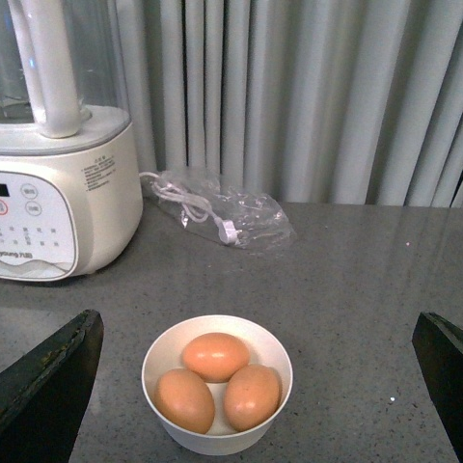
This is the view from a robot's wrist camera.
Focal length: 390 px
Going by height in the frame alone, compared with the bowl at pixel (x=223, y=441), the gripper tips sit higher.
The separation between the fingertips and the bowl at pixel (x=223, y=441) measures 20cm.
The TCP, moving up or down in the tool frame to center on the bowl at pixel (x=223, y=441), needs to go 18cm down.
